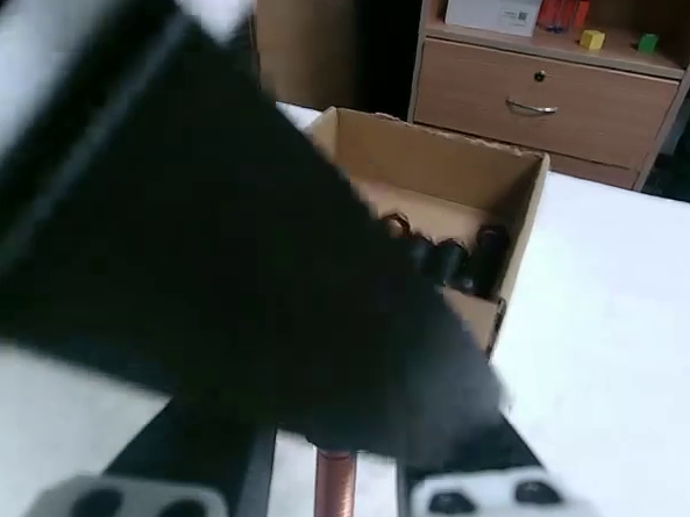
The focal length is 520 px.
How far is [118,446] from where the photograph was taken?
219 mm

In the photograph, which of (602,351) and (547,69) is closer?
(602,351)

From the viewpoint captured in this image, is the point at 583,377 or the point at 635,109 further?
the point at 635,109

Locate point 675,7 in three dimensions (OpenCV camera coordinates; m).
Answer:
(0.665, -0.506, 1.031)

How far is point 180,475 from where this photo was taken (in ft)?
0.269

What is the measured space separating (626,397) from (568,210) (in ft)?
0.553

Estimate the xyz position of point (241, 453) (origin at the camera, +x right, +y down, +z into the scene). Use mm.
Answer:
(-17, 33, 89)

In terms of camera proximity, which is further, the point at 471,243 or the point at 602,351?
the point at 471,243

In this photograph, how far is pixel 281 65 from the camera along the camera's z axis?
1176mm

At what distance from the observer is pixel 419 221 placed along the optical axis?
0.358m

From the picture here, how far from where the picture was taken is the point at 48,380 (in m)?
0.243

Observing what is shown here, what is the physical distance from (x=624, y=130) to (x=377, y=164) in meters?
0.807

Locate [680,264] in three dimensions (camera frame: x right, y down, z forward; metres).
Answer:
(0.219, 0.004, 0.337)

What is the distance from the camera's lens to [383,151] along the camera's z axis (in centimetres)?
38.1

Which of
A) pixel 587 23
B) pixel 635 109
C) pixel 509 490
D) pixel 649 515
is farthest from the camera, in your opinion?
pixel 587 23

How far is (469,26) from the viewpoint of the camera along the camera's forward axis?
3.410 ft

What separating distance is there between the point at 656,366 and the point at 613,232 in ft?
0.403

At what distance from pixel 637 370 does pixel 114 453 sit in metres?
0.249

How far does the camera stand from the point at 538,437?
23.2 centimetres

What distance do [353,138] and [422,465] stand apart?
327 mm

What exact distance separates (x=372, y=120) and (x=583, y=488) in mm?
262

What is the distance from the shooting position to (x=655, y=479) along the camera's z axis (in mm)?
218

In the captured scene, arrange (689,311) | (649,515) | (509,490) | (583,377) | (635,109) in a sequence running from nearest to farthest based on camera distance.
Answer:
(509,490) → (649,515) → (583,377) → (689,311) → (635,109)
